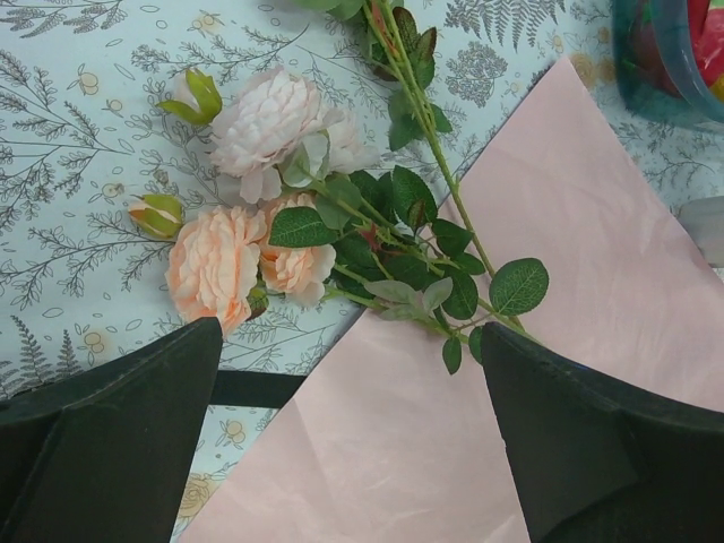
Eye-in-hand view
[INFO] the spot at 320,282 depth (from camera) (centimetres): 28
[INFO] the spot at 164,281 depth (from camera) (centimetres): 29
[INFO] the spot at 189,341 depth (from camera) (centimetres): 12
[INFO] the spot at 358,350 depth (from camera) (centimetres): 34
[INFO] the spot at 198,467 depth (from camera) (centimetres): 30
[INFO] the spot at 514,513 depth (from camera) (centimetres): 41
